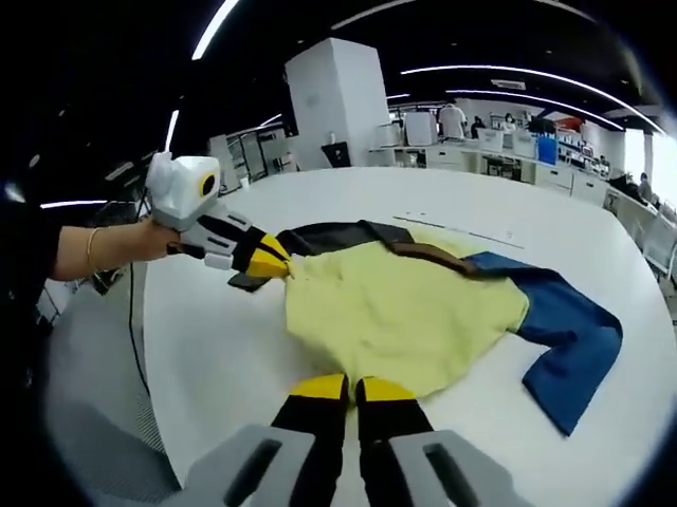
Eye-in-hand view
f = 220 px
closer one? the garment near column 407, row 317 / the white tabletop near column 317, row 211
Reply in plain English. Looking at the garment near column 407, row 317 and the white tabletop near column 317, row 211, what sits nearer the lens is the garment.
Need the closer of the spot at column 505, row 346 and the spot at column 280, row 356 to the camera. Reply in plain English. Comparing the spot at column 505, row 346 and the spot at column 280, row 356, the smaller distance from the camera belongs to the spot at column 505, row 346.
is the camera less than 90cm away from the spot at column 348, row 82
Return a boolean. false
